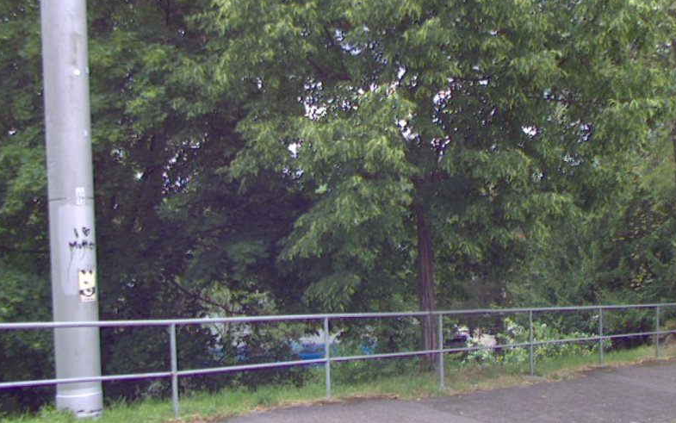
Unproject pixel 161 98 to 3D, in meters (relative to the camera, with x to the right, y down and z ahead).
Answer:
(-2.27, -1.39, 10.90)

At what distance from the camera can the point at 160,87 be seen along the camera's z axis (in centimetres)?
1037

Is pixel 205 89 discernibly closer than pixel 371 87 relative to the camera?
No

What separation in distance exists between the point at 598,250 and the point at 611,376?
30341 millimetres

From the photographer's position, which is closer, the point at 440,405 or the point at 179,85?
the point at 440,405

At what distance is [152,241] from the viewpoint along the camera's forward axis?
1286cm

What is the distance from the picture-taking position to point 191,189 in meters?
11.5

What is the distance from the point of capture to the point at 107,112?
11156 mm

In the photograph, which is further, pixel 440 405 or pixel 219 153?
pixel 219 153

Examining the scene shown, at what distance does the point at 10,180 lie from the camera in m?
10.8

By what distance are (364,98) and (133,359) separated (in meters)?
6.53

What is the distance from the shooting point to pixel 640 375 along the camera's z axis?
12.4 m

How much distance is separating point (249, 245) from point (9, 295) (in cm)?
342

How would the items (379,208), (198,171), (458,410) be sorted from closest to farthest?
(458,410) < (379,208) < (198,171)

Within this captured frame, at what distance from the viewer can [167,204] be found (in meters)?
11.3

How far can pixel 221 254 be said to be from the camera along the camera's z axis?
40.7 feet

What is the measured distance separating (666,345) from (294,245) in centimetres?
938

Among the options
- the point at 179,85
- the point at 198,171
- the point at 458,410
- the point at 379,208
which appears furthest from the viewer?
the point at 198,171

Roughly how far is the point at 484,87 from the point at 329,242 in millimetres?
3765

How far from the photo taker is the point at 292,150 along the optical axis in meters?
10.2

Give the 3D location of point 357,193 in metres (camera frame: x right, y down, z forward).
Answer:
(0.20, -0.19, 9.35)

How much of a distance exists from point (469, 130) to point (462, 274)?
2.77 m

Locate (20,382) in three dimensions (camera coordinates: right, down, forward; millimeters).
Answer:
(-2478, 1273, 6380)
